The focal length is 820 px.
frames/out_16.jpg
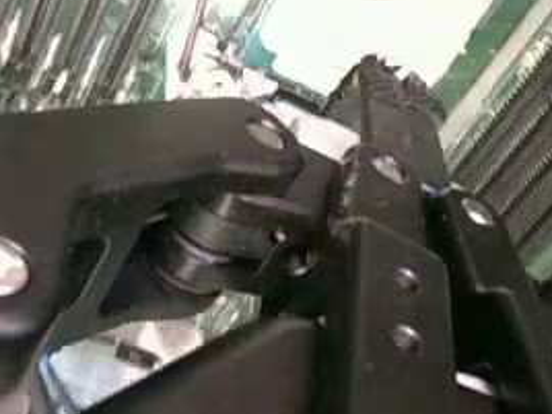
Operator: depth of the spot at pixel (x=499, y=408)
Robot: 9.1 cm
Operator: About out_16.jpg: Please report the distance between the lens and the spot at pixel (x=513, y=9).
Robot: 18.5 cm
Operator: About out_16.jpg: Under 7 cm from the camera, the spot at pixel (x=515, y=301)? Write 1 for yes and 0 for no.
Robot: 0
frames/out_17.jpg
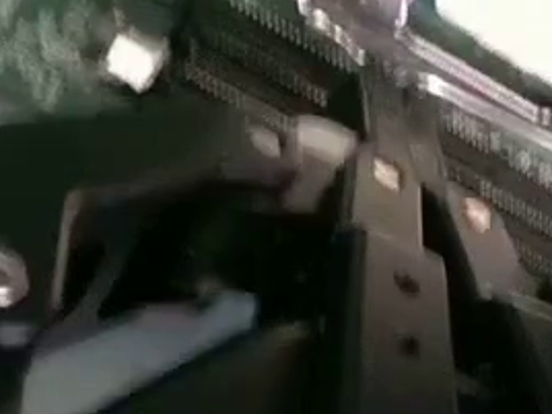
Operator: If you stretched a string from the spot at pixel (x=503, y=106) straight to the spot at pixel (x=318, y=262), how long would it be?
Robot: 7.5 cm
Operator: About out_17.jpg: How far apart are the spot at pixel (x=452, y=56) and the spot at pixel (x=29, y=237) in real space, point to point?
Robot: 10.4 cm
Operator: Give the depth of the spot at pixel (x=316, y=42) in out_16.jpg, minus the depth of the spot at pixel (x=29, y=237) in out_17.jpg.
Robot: 10.9 cm
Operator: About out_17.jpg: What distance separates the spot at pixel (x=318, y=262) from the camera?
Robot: 10.8 cm
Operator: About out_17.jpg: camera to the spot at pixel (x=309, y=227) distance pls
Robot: 11.3 cm
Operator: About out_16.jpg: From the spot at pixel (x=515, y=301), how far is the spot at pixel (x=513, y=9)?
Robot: 10.6 cm
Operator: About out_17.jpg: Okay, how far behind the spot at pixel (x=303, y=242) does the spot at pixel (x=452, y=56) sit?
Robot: 4.5 cm
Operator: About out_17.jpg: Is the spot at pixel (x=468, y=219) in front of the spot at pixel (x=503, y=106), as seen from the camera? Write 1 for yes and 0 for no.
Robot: 1
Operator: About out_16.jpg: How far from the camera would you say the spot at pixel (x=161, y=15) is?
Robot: 19.2 cm
